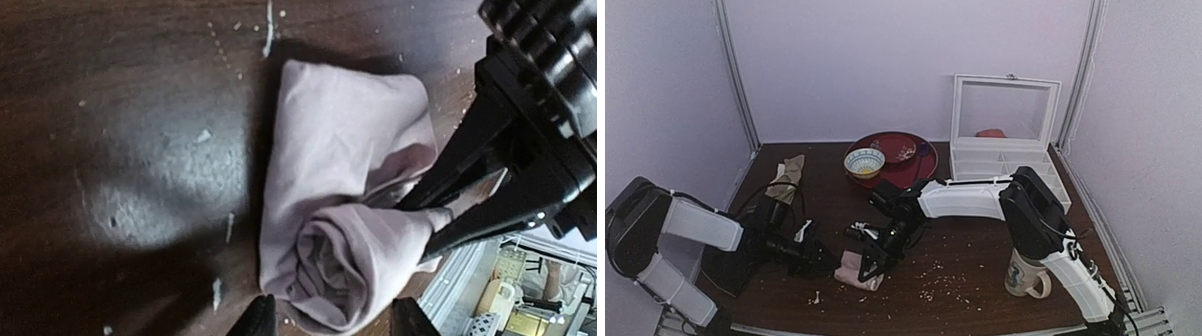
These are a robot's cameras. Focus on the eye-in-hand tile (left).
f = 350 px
Straight-line range from the fingertips to the underwear at x=345, y=133: 57 mm.
